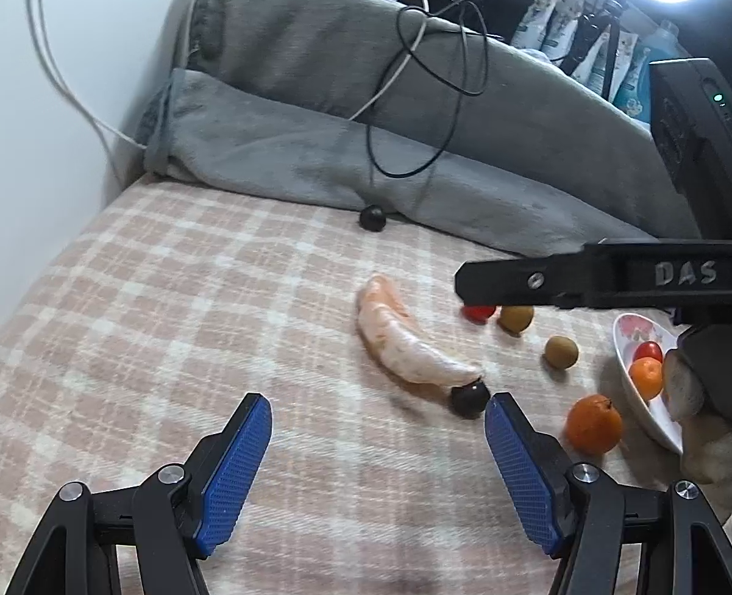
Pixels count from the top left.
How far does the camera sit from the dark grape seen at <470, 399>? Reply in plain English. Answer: The dark grape seen at <470, 399> appears at a camera distance of 7.9 inches.
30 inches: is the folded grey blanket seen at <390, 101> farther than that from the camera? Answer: No.
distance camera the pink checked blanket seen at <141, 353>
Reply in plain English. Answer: The pink checked blanket seen at <141, 353> lies at roughly 6.9 inches from the camera.
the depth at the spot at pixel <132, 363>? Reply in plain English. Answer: The camera sees the spot at pixel <132, 363> at a depth of 6.6 inches.
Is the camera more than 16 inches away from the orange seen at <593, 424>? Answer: No.
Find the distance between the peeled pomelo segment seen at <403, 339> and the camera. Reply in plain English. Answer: Looking through the camera, the peeled pomelo segment seen at <403, 339> is about 8.1 inches away.
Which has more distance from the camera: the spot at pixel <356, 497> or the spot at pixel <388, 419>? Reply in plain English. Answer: Of the spot at pixel <388, 419> and the spot at pixel <356, 497>, the one farther from the camera is the spot at pixel <388, 419>.
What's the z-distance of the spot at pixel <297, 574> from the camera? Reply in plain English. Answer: The spot at pixel <297, 574> lies at roughly 4.7 inches from the camera.
